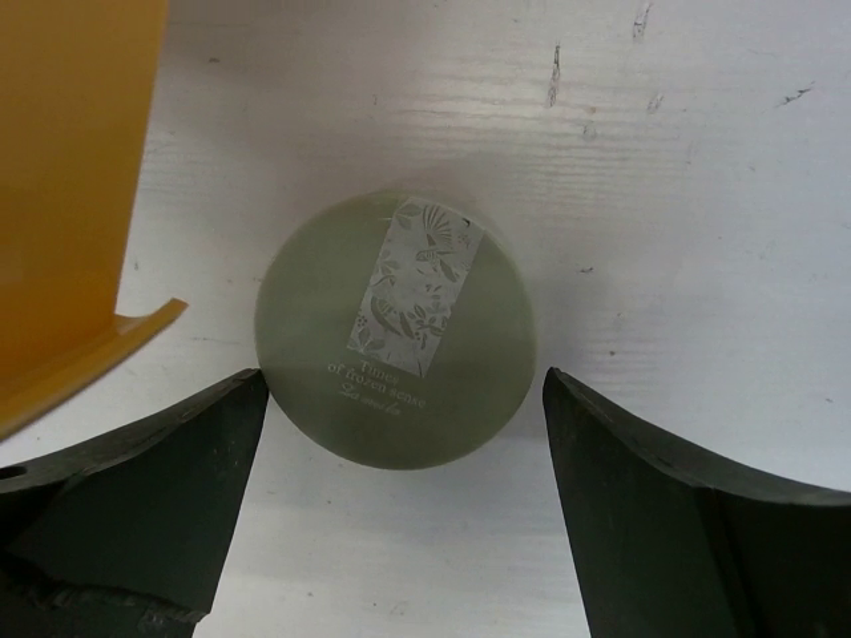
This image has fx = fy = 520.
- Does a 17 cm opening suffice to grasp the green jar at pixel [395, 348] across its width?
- yes
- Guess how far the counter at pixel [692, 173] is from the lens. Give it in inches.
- 5.6 in
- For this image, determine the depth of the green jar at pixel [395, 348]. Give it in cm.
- 13.4 cm
